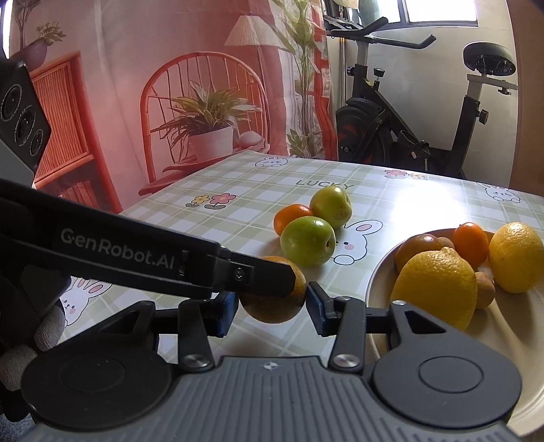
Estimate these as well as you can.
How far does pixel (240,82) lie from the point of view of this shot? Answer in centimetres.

Pixel (240,82) sits about 70.1 centimetres away.

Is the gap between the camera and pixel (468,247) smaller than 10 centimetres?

no

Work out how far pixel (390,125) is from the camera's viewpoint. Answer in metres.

The camera is 1.003 metres from pixel (390,125).

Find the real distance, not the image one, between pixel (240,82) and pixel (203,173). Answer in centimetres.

It's about 36.5 centimetres.

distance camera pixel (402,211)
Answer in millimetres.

Roughly 291 millimetres.

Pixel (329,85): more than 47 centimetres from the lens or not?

yes

